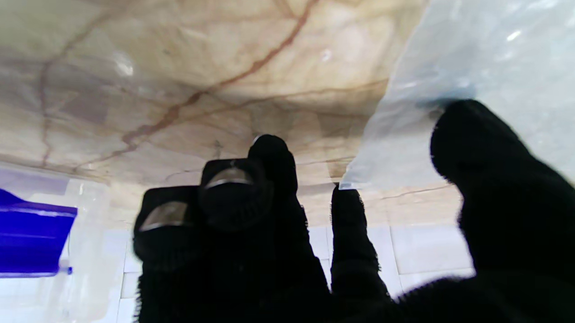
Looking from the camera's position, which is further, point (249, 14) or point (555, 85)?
point (555, 85)

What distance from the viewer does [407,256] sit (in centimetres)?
36.4

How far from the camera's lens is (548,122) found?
0.098 metres

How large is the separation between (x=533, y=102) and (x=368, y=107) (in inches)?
2.24

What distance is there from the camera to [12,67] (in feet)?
0.207

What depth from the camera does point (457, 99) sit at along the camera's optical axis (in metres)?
0.081

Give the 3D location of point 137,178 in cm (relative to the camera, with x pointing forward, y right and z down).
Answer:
(14.1, -8.6, 1.0)

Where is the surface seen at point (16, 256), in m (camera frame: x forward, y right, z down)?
(0.093, -0.104, 0.036)

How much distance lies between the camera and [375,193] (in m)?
0.193

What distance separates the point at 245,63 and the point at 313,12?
22mm

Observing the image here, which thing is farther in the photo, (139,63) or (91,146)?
(91,146)

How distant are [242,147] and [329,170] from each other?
0.054m

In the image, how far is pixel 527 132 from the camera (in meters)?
0.104

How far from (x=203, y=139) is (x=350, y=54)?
67 mm

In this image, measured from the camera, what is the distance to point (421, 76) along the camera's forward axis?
72 mm

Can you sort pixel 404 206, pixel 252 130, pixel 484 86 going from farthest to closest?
pixel 404 206 > pixel 252 130 > pixel 484 86

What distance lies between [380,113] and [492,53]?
35 mm

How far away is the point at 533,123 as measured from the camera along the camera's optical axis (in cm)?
9.8

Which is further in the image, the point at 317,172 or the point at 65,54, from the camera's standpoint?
the point at 317,172

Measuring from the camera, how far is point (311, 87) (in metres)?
0.077

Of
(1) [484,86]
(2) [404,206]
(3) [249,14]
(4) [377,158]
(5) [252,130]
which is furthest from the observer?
(2) [404,206]

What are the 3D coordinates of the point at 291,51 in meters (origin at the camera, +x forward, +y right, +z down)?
(0.063, 0.001, -0.028)

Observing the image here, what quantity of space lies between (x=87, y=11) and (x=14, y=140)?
0.084 m
